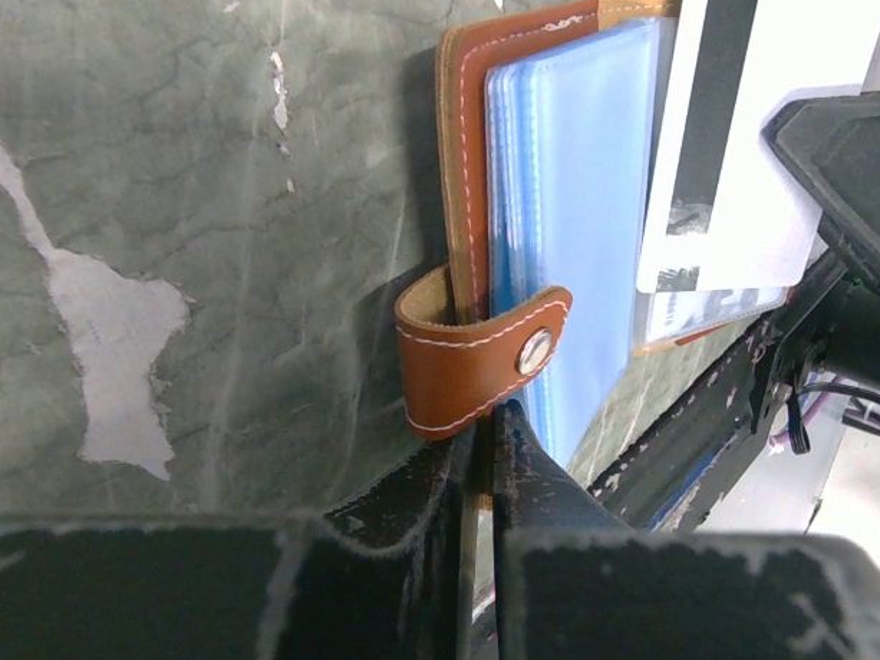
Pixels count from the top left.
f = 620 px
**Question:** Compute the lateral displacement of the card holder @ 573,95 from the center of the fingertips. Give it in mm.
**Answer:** 16 mm right.

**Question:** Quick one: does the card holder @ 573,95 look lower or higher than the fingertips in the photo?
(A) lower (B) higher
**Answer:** B

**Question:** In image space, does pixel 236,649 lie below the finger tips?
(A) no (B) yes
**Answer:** B

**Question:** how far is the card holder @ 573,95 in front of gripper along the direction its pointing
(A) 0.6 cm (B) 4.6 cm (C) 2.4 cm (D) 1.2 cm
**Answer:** C

